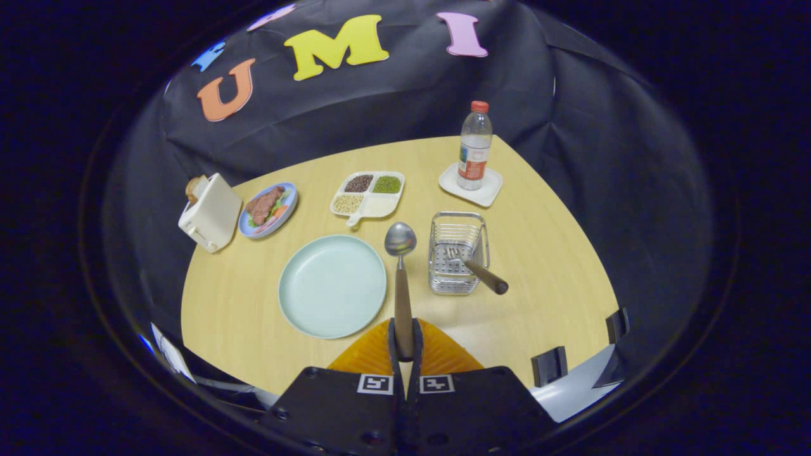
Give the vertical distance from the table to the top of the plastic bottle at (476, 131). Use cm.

23.2 cm

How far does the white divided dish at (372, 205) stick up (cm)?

2.7 cm

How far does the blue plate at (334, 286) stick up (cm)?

2.6 cm

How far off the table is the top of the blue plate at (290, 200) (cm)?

6.4 cm

